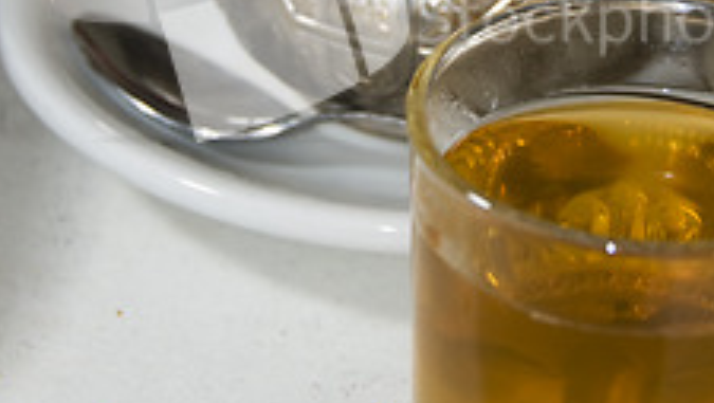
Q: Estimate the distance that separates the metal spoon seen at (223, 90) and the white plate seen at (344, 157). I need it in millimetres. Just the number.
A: 26
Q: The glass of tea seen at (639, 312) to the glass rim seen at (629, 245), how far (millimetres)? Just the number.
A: 14
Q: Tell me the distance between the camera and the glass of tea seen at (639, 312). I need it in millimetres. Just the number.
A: 412
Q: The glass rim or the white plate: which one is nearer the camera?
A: glass rim
